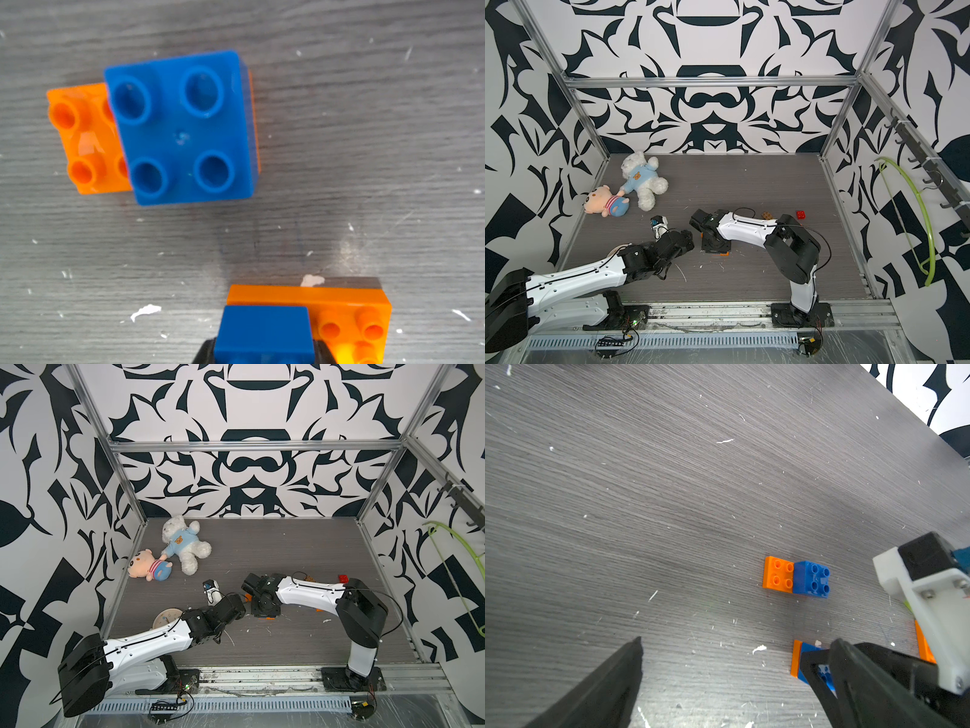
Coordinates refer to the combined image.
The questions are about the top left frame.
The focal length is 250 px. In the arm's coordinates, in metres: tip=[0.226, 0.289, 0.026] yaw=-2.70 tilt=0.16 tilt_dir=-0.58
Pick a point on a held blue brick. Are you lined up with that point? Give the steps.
Held blue brick: pixel (265, 328)
Spot straight below the gripper: (275, 352)
Gap right in the image ≈ -0.003 m
Gap up in the image ≈ 0.014 m
Image right, in the arm's axes = (cos(yaw), sin(yaw)) = (cos(-2.70), sin(-2.70)) = (-0.904, -0.427)
Image up, in the arm's axes = (-sin(yaw), cos(yaw)) = (0.427, -0.904)
Move = gap right × image right + gap up × image up = -0.003 × (-0.904, -0.427) + 0.014 × (0.427, -0.904) = (0.009, -0.011) m
New position = tip + move = (0.226, 0.289) + (0.009, -0.011) = (0.235, 0.278) m
Distance to move = √(0.009² + (-0.011)²) = 0.014 m
Lined up (within 0.02 m)? 0.014 < 0.02, so yes
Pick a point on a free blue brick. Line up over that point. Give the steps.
Free blue brick: pixel (182, 127)
Spot straight below the gripper: (275, 352)
Gap right in the image ≈ -0.020 m
Gap up in the image ≈ 0.076 m
Image right, in the arm's axes = (cos(yaw), sin(yaw)) = (cos(-2.70), sin(-2.70)) = (-0.904, -0.427)
Image up, in the arm's axes = (-sin(yaw), cos(yaw)) = (0.427, -0.904)
Move = gap right × image right + gap up × image up = -0.020 × (-0.904, -0.427) + 0.076 × (0.427, -0.904) = (0.051, -0.060) m
New position = tip + move = (0.226, 0.289) + (0.051, -0.060) = (0.277, 0.229) m
Distance to move = √(0.051² + (-0.060)²) = 0.079 m
Lined up before the move (within 0.02 m)? 0.079 ≥ 0.02, so no
